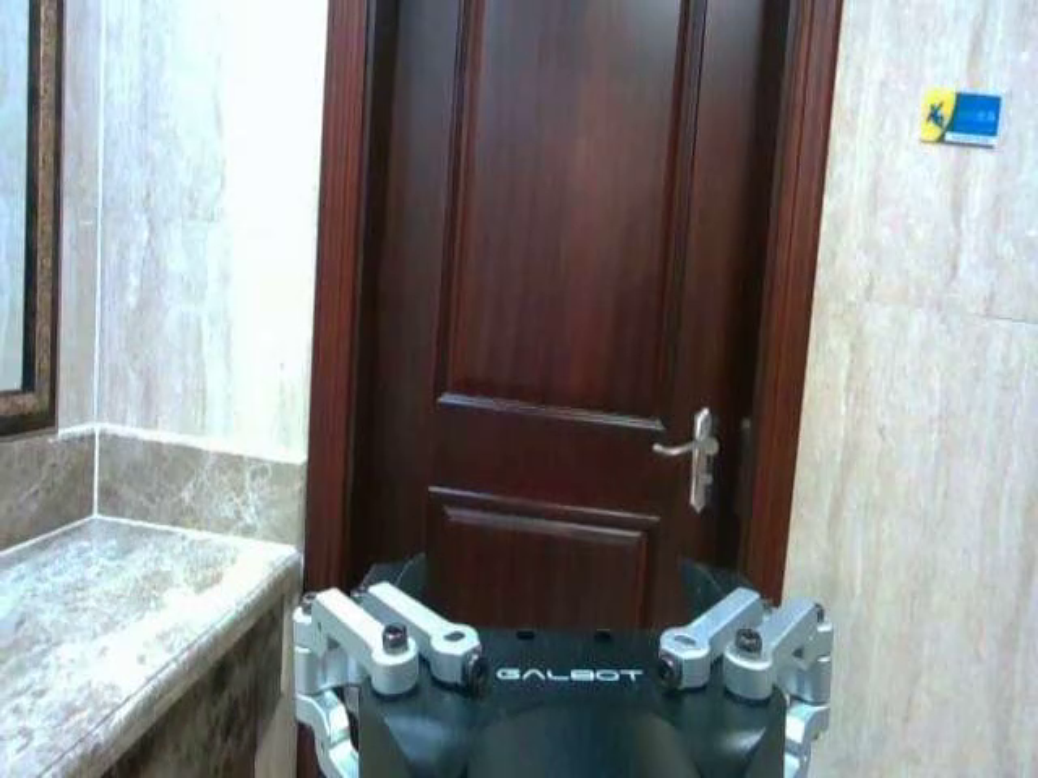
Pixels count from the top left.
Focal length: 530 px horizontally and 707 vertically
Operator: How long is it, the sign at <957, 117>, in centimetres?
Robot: 12.1 cm or so.
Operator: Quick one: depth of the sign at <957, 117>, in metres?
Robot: Looks like 0.871 m.
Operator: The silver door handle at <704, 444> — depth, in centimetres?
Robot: Roughly 95.0 cm from the viewpoint.
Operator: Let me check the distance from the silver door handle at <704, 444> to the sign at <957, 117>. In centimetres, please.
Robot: Looks like 57.7 cm.
